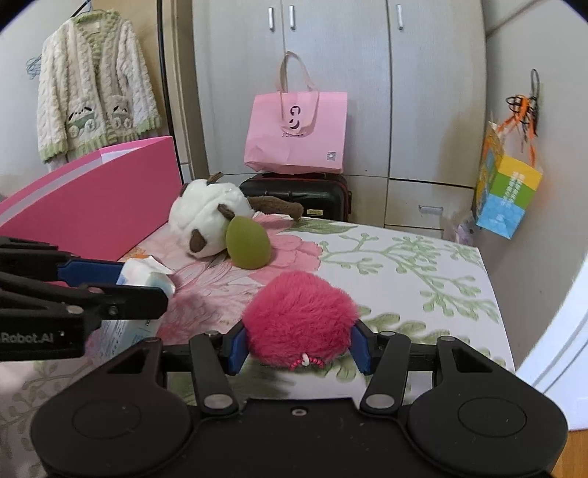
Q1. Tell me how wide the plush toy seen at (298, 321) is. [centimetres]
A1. 5.1 cm.

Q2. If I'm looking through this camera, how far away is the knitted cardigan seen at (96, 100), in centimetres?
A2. 69.1 cm.

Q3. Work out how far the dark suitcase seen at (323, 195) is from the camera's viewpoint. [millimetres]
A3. 767 mm.

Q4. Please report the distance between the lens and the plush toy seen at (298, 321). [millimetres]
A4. 120 mm.

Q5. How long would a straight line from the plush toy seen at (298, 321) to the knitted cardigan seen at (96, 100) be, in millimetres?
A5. 1146 mm.

